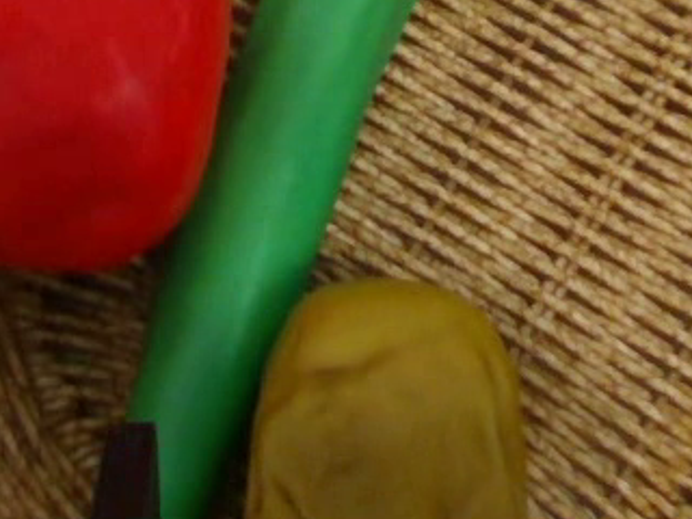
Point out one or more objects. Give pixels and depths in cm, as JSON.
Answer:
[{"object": "potato", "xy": [383, 466], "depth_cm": 21.0}, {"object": "green stalk", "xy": [297, 139], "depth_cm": 25.3}]

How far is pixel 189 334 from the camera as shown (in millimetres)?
248

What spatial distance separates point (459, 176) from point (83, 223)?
0.088m

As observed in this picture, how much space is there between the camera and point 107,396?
26.0 cm

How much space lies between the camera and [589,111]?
28.4cm

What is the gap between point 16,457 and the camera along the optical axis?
0.249 metres

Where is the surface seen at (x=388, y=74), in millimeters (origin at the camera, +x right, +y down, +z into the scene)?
(9, -39, 281)

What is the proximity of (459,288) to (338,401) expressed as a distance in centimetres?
6.6

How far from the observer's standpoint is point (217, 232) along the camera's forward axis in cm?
25.0

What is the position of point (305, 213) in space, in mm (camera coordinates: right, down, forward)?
(-8, -9, 253)

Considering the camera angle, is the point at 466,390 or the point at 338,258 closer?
the point at 466,390

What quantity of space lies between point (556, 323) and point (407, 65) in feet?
0.207

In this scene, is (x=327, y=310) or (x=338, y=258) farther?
(x=338, y=258)

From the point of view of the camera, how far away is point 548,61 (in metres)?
0.285

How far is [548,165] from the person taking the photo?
0.923ft

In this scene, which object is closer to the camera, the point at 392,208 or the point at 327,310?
the point at 327,310

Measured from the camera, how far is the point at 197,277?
25.0cm

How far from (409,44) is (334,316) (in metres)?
0.084
